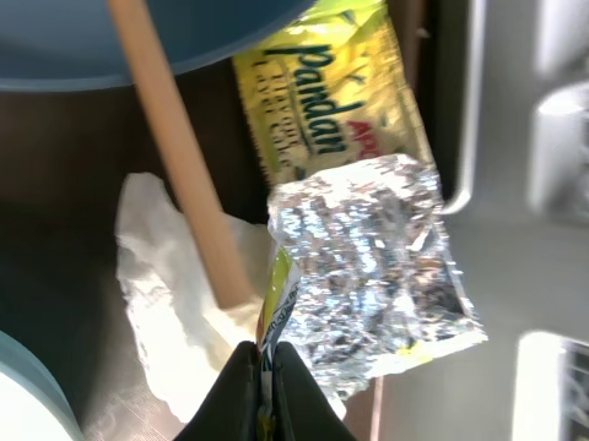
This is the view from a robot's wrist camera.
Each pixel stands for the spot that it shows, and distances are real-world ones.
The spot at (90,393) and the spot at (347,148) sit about 4.6 inches from each other.
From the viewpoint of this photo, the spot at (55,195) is 4.5 inches away.
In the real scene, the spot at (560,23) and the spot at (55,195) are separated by 6.2 inches, point to point.
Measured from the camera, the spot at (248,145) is 5.6 inches away.
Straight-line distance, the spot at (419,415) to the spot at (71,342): 5.2 inches.
